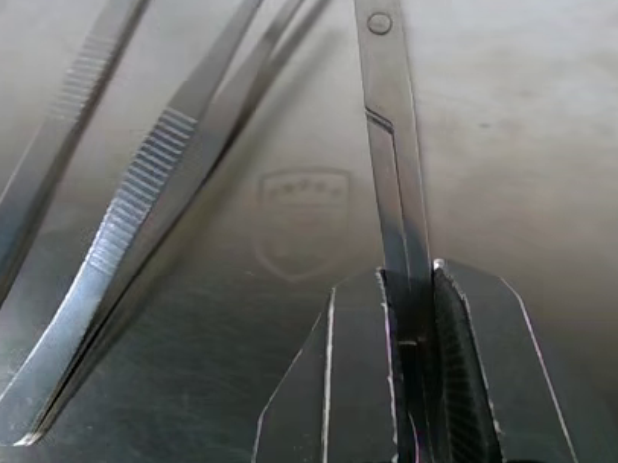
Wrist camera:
1. Could you check if pixel (x=89, y=421) is closer to the camera than 56 millimetres? Reply YES or NO.
NO.
2. Measure the straight-line distance from pixel (x=293, y=314) to pixel (x=89, y=421). Use a full sentence.
A string stretched from pixel (x=293, y=314) to pixel (x=89, y=421) would measure 40 millimetres.
3. How much distance separates the camera from pixel (x=267, y=346)? Use a full sentence.
From the lens, pixel (x=267, y=346) is about 105 millimetres away.
4. How distant is pixel (x=594, y=172) from pixel (x=461, y=75)? Use a full sentence.
Measured in 3D, the distance from pixel (x=461, y=75) to pixel (x=594, y=172) is 35 millimetres.
5. How far is pixel (x=461, y=75) from me, looking through this camera? Use a full sentence.
Looking through the camera, pixel (x=461, y=75) is about 128 millimetres away.
